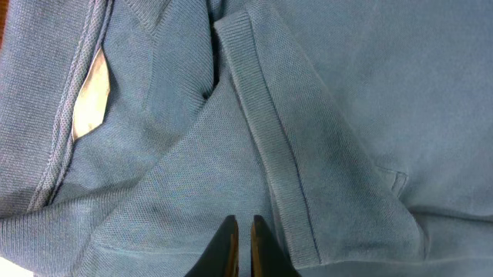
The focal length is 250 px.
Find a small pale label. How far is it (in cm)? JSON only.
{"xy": [89, 108], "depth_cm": 13.3}
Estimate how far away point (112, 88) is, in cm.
13.9
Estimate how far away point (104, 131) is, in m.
0.14
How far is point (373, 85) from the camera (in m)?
0.17
